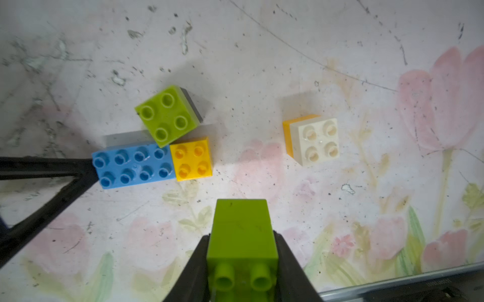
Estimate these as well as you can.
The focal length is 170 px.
Suppose a person claims the lime green studded plastic brick @ (x=242, y=257) is closer to the lens than the yellow brick @ (x=190, y=153). Is that person wrong or right?
A: wrong B: right
Answer: B
Which of the lime green studded plastic brick @ (x=242, y=257) or the yellow brick @ (x=190, y=153) would a ball rolled straight from the camera at constant speed hit first, if aimed at each in turn?
A: the lime green studded plastic brick B: the yellow brick
Answer: A
If you removed whichever of the blue brick @ (x=128, y=165) or the lime green studded plastic brick @ (x=242, y=257) is further right in the image, which would remain?
A: the lime green studded plastic brick B: the blue brick
Answer: B
If a pointer moved straight across the picture from left to right, would it pass the blue brick @ (x=128, y=165) before the lime green studded plastic brick @ (x=242, y=257)?
A: yes B: no
Answer: A
